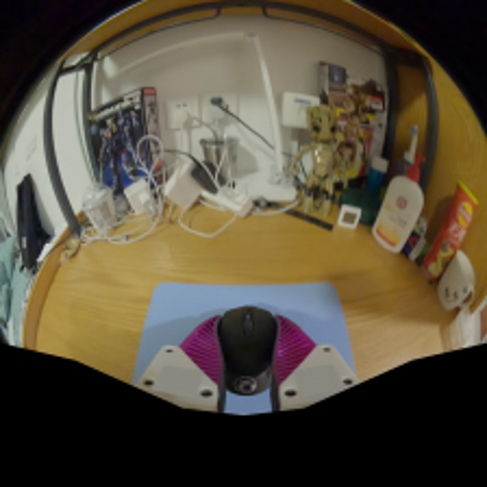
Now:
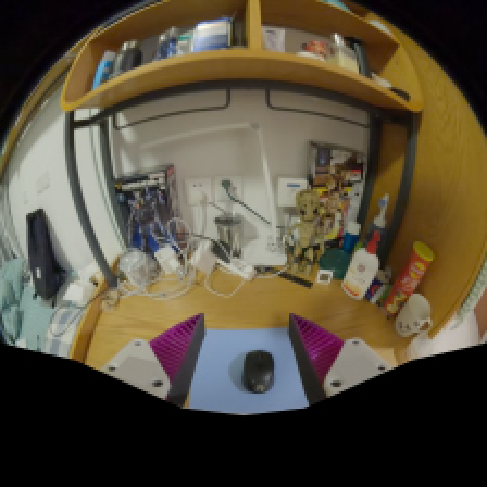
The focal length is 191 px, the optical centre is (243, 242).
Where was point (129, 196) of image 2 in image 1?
[101, 126]
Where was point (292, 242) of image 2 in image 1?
[303, 176]
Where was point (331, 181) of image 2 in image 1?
[349, 102]
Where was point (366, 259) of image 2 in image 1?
[408, 190]
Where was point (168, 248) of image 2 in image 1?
[141, 182]
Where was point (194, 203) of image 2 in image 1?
[177, 126]
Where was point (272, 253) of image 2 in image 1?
[277, 185]
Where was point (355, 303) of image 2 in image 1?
[391, 257]
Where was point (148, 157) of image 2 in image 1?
[128, 84]
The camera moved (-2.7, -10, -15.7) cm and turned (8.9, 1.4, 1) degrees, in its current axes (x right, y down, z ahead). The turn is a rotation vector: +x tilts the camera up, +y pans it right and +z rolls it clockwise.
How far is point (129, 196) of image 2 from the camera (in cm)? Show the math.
Match in image 1: (101, 126)
Lens distortion: too large to triangulate
Estimated depth ≈ 48.6 cm
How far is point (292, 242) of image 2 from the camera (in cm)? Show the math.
Match in image 1: (303, 176)
Lens distortion: too large to triangulate
Estimated depth ≈ 61.3 cm
